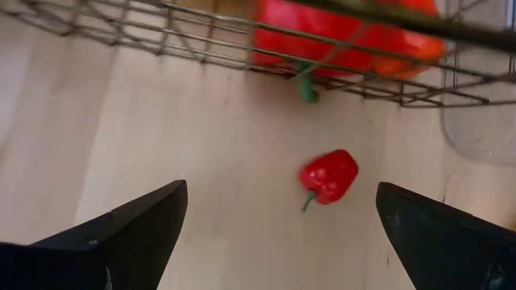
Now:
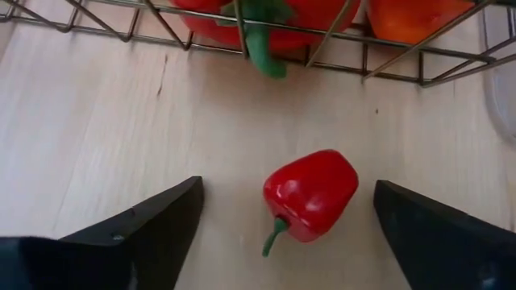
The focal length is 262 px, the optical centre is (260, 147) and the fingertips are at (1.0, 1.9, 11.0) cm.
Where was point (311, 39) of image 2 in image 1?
[334, 76]
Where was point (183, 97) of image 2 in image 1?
[242, 106]
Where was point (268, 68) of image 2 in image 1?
[309, 99]
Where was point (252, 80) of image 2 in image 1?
[290, 96]
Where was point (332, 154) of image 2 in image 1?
[344, 152]
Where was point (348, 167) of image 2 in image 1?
[353, 161]
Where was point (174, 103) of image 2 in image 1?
[236, 110]
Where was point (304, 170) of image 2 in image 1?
[328, 162]
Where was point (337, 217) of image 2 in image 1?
[345, 191]
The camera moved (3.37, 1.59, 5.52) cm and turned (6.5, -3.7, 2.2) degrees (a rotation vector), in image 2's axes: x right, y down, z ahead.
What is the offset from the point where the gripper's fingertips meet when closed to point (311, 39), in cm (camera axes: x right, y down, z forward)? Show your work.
Same point in image 1: (334, 76)
Lens distortion: small
Corrected for the turn = (334, 76) rotated by (-6.5, 3.7, -2.2) degrees = (348, 103)
Parallax in y = 103 - 39 = 64 px
Pixels from centre = 103 - 147 = -44 px
Depth = (focal length * move down - pixels from centre * move ahead) / parallax = (262 * 1.59 - (-44) * 5.52) / 64 = (416.58 - (-242.88)) / 64 = 659.46 / 64 = 10.3 cm
Right of the camera = (x - centre x) * depth / focal length = (311 - 260) * 10.3 / 262 = 2.0 cm
Down from the camera = (y - centre y) * depth / focal length = (39 - 147) * 10.3 / 262 = -4.2 cm
Offset = (right, down, depth) - fingertips = (2.0, -4.2, 10.3) - (1.0, 1.9, 11.0) = (1.0, -6.1, -0.7) cm
Between the fingers? no
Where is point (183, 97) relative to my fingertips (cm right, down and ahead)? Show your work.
Same point in image 1: (242, 106)
Lens distortion: small
Corrected for the turn = (242, 106) rotated by (-6.5, 3.7, -2.2) degrees = (258, 136)
Parallax in x = 258 - 183 = 75 px
Pixels from centre = 258 - 260 = -2 px
Depth = (focal length * move right - pixels from centre * move ahead) / parallax = (262 * 3.37 - (-2) * 5.52) / 75 = (882.94 - (-11.04)) / 75 = 893.98 / 75 = 11.9 cm
Right of the camera = (x - centre x) * depth / focal length = (183 - 260) * 11.9 / 262 = -3.5 cm
Down from the camera = (y - centre y) * depth / focal length = (97 - 147) * 11.9 / 262 = -2.3 cm
Offset = (right, down, depth) - fingertips = (-3.5, -2.3, 11.9) - (1.0, 1.9, 11.0) = (-4.5, -4.2, 0.9) cm
Between the fingers? no
